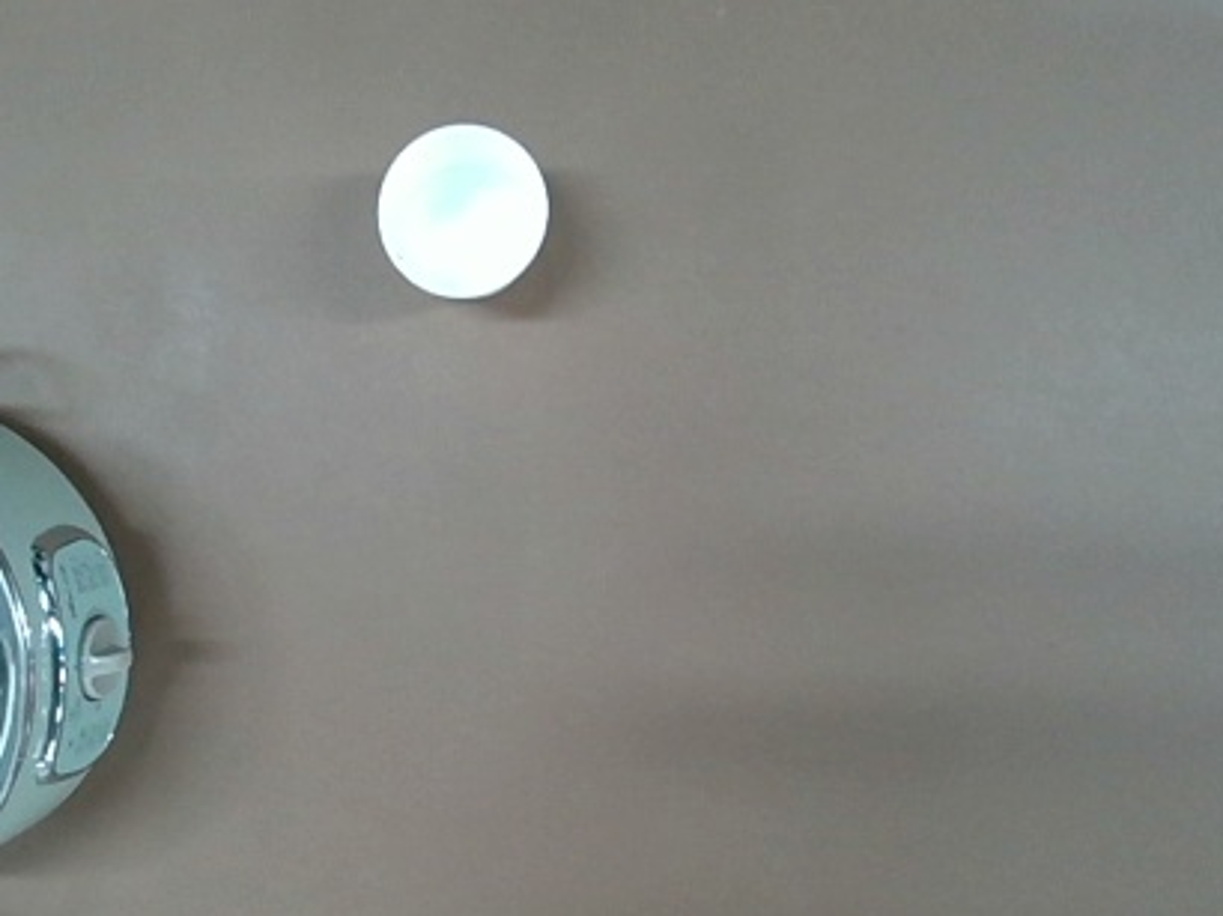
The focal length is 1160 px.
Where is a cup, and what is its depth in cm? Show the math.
Location: (463, 210)
Opposite edges: (401, 273), (526, 149)
Size in the image = sqrt((526 - 401)^2 + (273 - 149)^2) = 176 px
True size: about 7.9 cm
Distance = focal length * true size / size in the image = 1160 * 7.9 / 176 = 52.1 cm
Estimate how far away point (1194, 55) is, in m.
0.577
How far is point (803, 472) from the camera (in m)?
0.609
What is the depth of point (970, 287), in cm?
59.4
